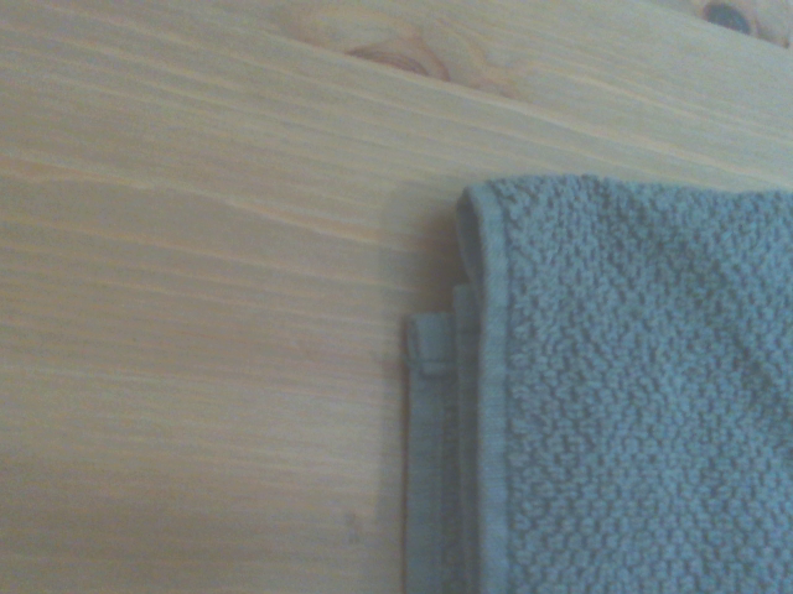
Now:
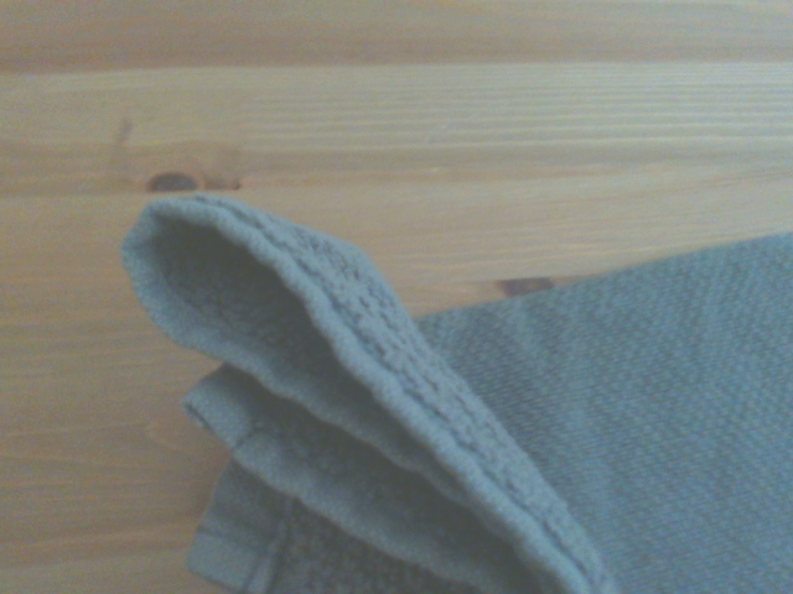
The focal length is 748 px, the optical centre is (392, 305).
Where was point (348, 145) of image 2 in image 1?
out of view
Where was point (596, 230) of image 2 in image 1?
out of view
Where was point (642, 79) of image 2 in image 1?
out of view
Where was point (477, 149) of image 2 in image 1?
out of view
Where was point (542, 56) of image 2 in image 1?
out of view
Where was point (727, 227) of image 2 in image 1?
out of view
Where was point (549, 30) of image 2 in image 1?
out of view
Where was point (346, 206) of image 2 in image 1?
out of view
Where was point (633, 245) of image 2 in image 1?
out of view
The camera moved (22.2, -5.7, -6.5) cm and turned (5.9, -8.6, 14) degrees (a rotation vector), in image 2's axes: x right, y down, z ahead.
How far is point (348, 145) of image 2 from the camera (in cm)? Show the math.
Match in image 1: out of view, so can't triangulate
Depth by eye ≈ 33.2 cm
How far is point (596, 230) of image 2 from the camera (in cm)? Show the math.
Match in image 1: out of view, so can't triangulate
Depth by eye ≈ 33.7 cm
